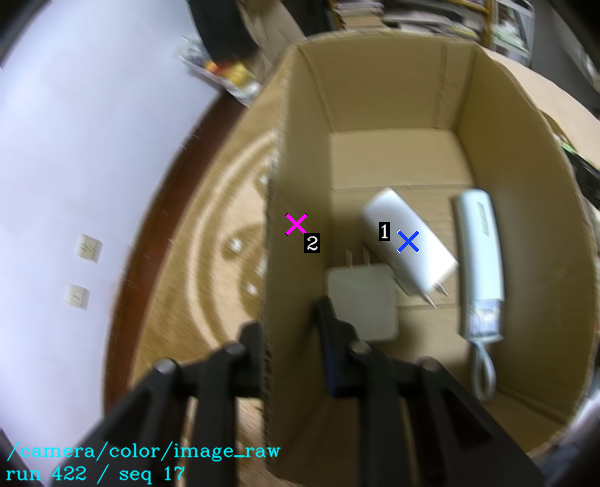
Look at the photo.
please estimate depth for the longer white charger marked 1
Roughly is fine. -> 5 inches
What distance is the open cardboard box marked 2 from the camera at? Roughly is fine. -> 4 inches
